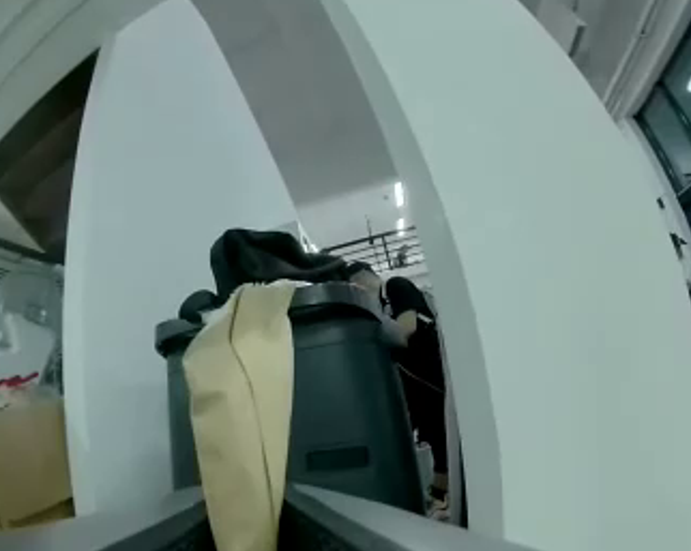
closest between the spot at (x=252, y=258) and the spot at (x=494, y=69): The spot at (x=494, y=69).
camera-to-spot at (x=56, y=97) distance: 1169 mm.
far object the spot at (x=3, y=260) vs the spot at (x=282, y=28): The spot at (x=282, y=28).
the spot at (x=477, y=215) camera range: 279 mm.
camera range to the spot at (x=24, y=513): 362 mm.
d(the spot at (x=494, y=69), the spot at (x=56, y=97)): 1946 mm.
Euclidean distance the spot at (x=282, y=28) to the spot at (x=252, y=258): 4237 mm.
